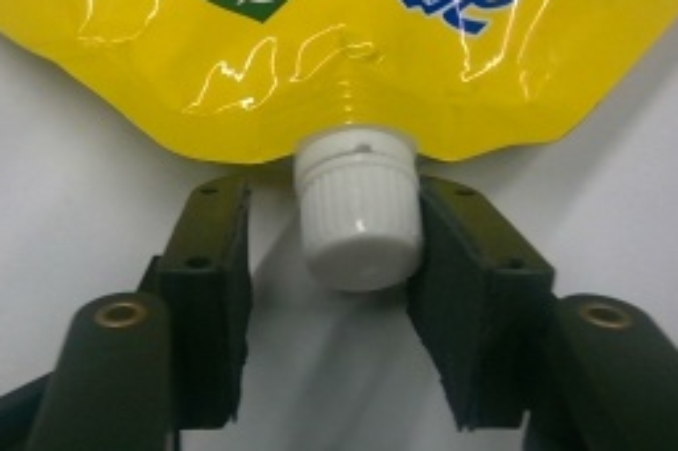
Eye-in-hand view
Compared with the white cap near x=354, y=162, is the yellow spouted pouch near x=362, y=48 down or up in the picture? Up.
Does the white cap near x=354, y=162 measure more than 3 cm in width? Nope.
